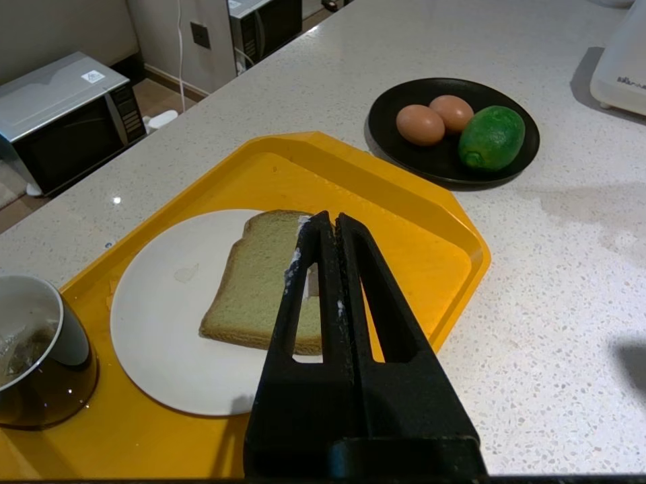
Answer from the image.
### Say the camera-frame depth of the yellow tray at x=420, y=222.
467 millimetres

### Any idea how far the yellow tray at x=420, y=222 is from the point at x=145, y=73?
2098 millimetres

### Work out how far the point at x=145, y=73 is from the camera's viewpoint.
2122 millimetres

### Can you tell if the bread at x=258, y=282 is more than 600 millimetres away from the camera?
Nope

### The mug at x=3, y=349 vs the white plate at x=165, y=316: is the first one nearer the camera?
Yep

